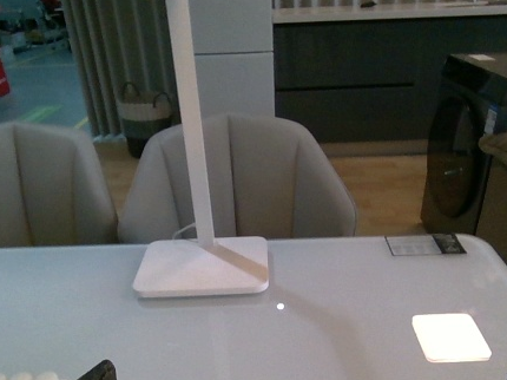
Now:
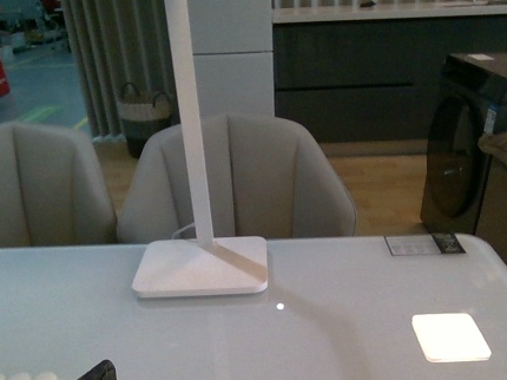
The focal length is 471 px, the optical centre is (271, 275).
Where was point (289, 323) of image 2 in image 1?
[290, 324]
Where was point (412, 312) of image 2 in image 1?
[412, 312]
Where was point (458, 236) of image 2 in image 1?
[458, 236]
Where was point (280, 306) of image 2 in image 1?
[280, 306]
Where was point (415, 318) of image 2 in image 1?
[416, 318]
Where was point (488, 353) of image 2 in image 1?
[489, 353]
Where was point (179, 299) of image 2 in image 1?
[180, 299]
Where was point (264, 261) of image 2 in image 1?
[265, 261]
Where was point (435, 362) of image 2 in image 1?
[435, 363]
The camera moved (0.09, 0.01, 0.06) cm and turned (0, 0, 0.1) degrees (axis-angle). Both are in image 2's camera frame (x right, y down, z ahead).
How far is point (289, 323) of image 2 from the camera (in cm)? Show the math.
In image 1: (290, 324)
Lens distortion: small
Corrected for the turn = (290, 324) rotated by (0, 0, -0.1) degrees = (290, 324)
Shift in x = 290 - 289 = 1 px, too small to triangulate
Depth ≈ 69.8 cm
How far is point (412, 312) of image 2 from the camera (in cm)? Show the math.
In image 1: (412, 312)
Lens distortion: small
Corrected for the turn = (412, 312) rotated by (0, 0, -0.1) degrees = (412, 312)
Shift in x = 412 - 412 = 0 px, too small to triangulate
Depth ≈ 71.5 cm
